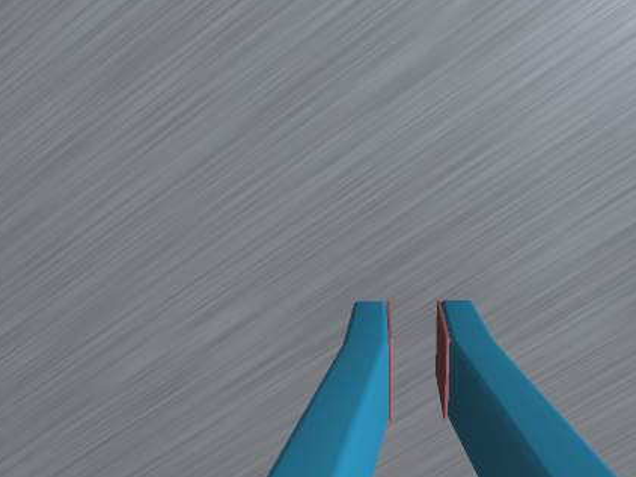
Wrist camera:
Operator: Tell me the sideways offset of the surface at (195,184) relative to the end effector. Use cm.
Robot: 5.6 cm left
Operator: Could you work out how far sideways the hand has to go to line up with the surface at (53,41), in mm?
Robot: 87 mm left
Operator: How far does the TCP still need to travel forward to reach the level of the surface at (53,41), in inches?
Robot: 0.5 in
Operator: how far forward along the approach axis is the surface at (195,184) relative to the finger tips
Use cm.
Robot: 1.3 cm
